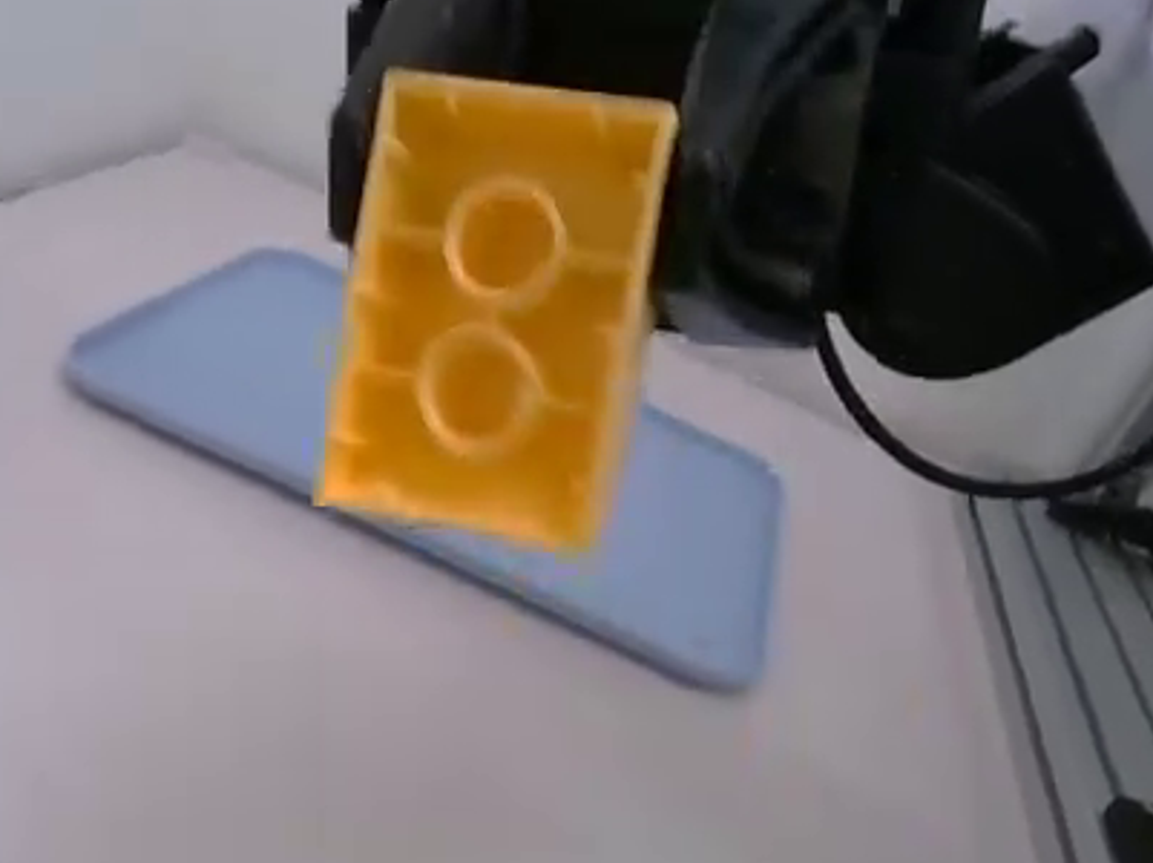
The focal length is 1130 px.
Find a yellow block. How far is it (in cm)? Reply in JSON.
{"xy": [484, 395], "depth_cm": 11.5}
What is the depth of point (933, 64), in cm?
18.5
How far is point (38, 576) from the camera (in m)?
0.434
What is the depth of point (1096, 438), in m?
0.860
